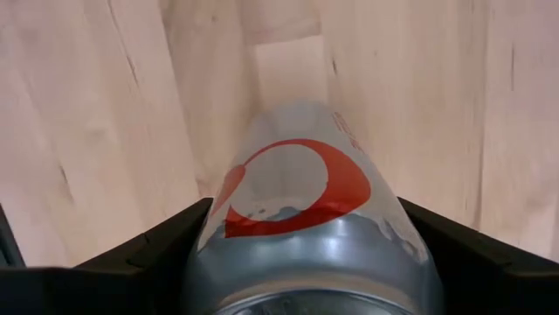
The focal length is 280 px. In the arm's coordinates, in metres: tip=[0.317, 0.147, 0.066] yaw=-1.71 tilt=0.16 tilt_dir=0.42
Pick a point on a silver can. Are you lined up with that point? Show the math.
Silver can: at (311, 248)
Spot straight below the gripper: (303, 162)
Error right in the picture ≈ 0.000 m
Error up in the picture ≈ 0.014 m, ignoring height (the point only appears below the landing spot because of the viewpoint)
Picture right, in the arm's axes = (cos(yaw), sin(yaw)) = (cos(-1.71), sin(-1.71)) = (-0.139, -0.990)
Picture up, in the arm's axes = (-sin(yaw), cos(yaw)) = (0.990, -0.139)
Move = error right · picture right + error up · picture up = 0.000 · (-0.139, -0.990) + 0.014 · (0.990, -0.139) = (0.014, -0.002) m
Goal = tip + move = (0.317, 0.147) + (0.014, -0.002) = (0.331, 0.145) m
Distance to move = √(0.014² + (-0.002)²) = 0.014 m
Lined up (within 0.02 m)? 0.014 < 0.02, so yes
